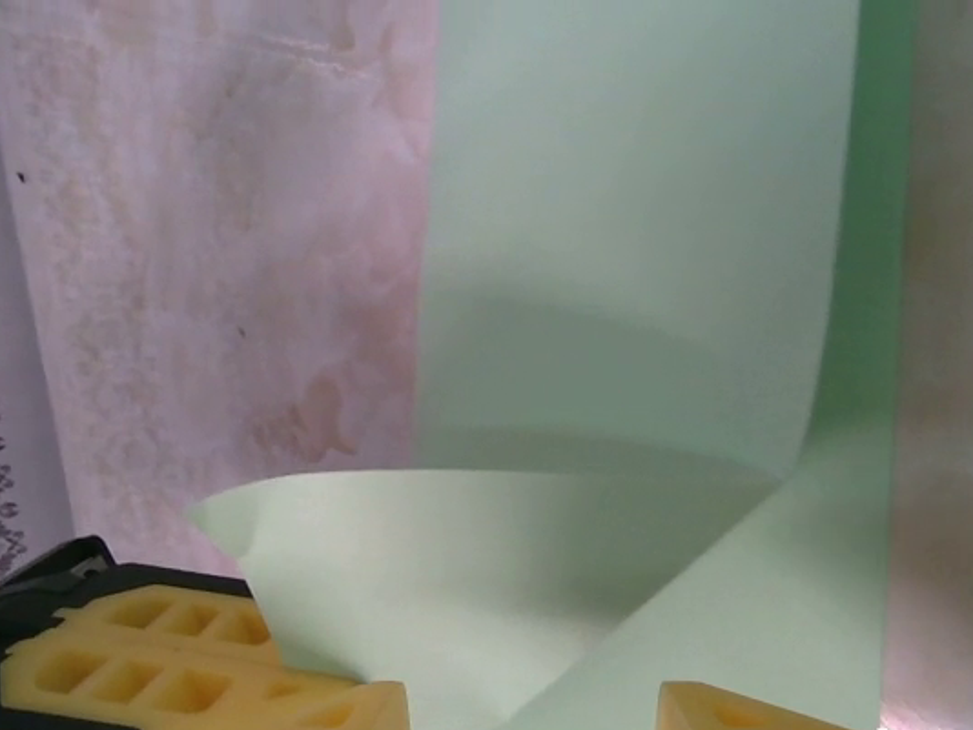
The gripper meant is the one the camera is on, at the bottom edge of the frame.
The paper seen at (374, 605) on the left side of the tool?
yes

